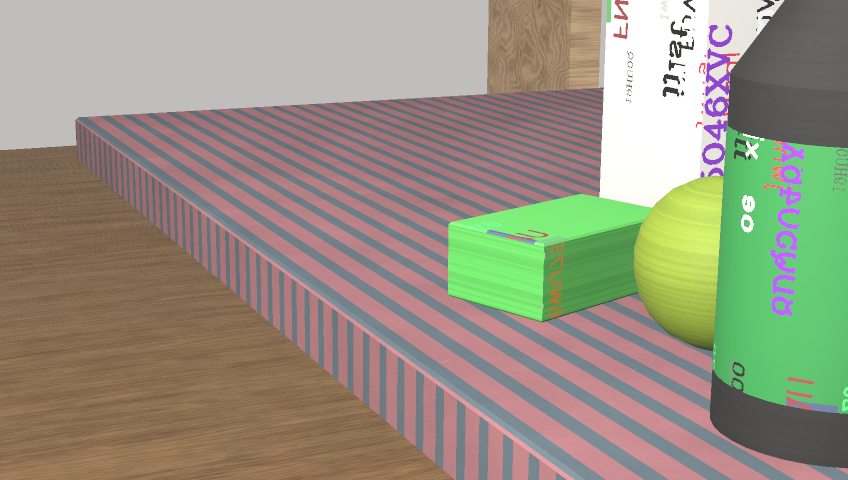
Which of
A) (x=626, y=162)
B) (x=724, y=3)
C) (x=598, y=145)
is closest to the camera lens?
(x=724, y=3)

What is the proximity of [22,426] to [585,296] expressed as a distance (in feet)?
6.166

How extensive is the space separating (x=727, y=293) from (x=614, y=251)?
0.424 ft

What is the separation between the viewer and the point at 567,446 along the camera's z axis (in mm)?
377

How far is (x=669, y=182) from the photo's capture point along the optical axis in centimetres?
55.3

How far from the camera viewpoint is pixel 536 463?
1.229ft

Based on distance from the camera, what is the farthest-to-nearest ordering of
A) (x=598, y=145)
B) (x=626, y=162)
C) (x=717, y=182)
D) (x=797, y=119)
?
1. (x=598, y=145)
2. (x=626, y=162)
3. (x=717, y=182)
4. (x=797, y=119)

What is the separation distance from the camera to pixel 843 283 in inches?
13.88

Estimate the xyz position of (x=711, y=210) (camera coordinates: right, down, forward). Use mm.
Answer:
(89, -9, 433)

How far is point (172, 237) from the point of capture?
713mm

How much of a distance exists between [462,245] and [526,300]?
0.034 m

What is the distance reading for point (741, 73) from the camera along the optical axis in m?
0.366

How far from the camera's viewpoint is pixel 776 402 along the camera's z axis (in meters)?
0.367

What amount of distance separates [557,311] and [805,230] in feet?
0.483

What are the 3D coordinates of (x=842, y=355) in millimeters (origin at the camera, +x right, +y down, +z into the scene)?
(107, 29, 357)

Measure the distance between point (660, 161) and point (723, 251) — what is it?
180mm

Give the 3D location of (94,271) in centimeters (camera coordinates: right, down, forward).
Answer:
(-73.7, 7.0, 313.5)

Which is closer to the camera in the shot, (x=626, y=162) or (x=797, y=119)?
(x=797, y=119)

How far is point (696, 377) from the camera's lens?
0.431 m

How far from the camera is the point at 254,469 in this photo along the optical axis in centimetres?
206.5

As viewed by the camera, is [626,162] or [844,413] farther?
[626,162]

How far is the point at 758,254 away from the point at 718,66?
0.588ft
